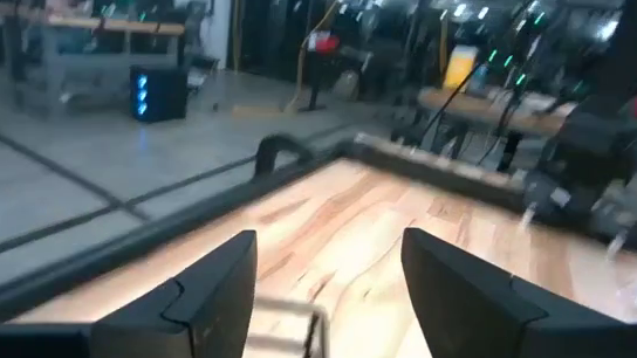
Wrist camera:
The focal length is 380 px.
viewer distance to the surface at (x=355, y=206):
52 cm.
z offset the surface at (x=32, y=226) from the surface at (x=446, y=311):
168 cm.
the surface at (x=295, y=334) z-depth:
29 cm.
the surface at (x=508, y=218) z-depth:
57 cm.
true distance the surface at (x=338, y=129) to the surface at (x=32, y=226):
311 cm.
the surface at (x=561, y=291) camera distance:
41 cm.
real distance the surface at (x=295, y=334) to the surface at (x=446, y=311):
23 cm.
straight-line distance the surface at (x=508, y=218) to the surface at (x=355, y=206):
24 cm.
